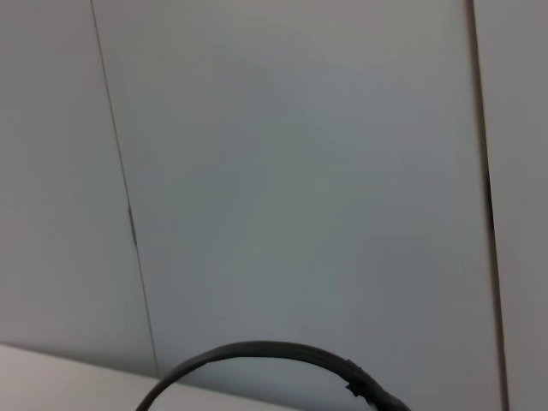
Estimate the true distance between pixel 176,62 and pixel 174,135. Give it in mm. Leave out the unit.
73

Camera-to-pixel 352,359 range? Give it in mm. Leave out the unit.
475

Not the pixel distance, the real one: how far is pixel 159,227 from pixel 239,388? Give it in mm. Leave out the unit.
195

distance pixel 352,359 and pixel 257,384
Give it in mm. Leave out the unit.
122

